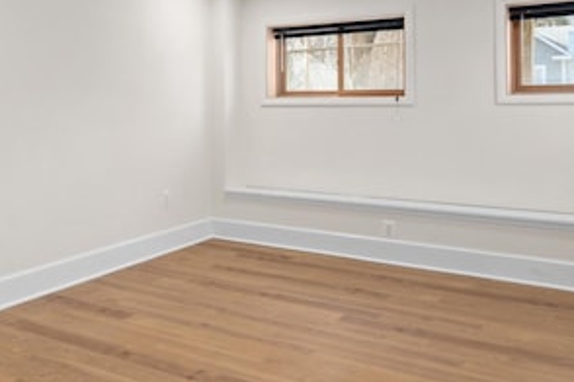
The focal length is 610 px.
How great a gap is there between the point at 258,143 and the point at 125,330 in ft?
9.22

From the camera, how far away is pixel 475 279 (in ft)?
15.2

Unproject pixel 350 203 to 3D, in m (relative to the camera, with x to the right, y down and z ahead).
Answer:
(0.48, 0.09, 5.08)

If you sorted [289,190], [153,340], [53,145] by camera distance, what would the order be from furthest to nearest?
1. [289,190]
2. [53,145]
3. [153,340]

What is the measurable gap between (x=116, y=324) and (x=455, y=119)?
3049 millimetres

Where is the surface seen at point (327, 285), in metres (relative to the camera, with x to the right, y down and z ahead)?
(0.24, 0.63, 4.31)

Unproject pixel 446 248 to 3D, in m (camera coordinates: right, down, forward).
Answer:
(1.13, 0.41, 4.82)

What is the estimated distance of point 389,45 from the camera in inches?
207

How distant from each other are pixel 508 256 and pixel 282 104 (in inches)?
86.7

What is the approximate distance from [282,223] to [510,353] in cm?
245

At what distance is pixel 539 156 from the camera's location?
187 inches

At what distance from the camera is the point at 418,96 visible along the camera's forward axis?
5.06 m

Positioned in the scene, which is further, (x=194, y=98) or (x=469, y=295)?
(x=194, y=98)

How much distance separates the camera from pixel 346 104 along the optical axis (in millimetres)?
5304

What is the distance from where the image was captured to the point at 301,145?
18.1 feet

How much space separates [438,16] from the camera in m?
4.93

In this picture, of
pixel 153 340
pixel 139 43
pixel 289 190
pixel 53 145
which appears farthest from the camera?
pixel 289 190

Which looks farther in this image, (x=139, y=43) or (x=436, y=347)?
(x=139, y=43)

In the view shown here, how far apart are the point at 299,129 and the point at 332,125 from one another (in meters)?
0.31

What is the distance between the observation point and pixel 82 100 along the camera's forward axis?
402 cm

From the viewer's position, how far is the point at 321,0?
5.34 metres

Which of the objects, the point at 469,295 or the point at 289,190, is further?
the point at 289,190

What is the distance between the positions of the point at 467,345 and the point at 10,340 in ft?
7.61
